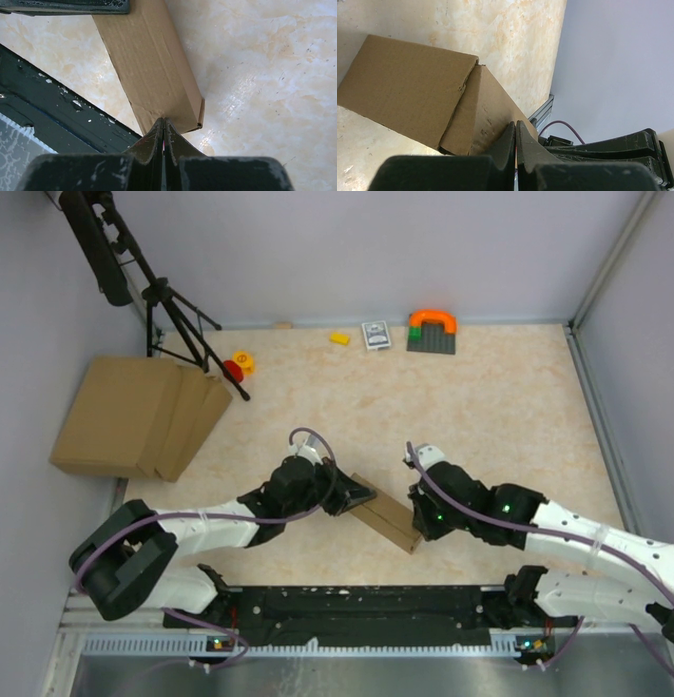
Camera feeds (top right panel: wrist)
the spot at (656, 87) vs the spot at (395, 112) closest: the spot at (395, 112)
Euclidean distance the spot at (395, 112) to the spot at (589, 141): 73 centimeters
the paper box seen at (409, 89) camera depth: 11 centimeters
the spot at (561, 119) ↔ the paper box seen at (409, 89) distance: 70 centimeters
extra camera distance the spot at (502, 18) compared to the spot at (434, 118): 19 centimeters
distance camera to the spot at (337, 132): 14 centimeters
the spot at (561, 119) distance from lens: 75 centimeters
